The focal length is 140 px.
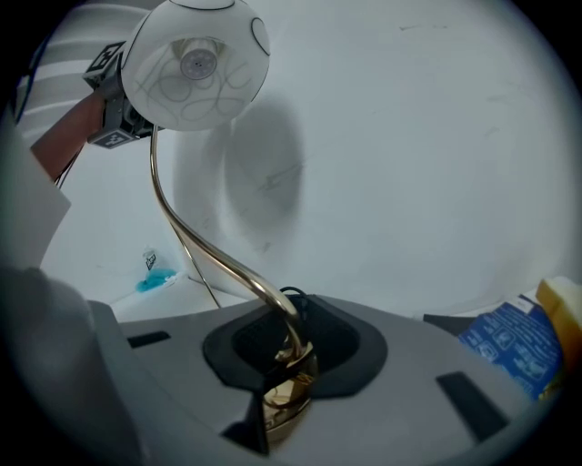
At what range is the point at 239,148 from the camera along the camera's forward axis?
0.17 m

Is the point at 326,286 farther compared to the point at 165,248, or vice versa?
the point at 165,248

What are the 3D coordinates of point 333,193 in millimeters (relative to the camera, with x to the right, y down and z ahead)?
(39, -37, 130)

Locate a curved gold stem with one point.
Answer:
(214, 254)

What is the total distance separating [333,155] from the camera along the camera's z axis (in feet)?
0.40

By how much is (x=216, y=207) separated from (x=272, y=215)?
0.13 m

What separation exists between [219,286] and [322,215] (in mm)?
299

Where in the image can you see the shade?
(195, 57)

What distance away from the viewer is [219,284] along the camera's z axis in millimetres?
292

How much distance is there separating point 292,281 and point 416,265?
0.14 m

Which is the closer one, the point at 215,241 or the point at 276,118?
the point at 276,118

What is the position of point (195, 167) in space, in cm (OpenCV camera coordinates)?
(-21.4, -13.6, 24.6)

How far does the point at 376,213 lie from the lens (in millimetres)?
114

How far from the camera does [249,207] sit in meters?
0.19

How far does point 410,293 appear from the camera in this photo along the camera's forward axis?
0.11m

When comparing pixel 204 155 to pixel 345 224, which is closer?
pixel 345 224

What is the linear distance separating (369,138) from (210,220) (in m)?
0.28

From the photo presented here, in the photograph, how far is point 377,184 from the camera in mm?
108

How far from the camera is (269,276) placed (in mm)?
197
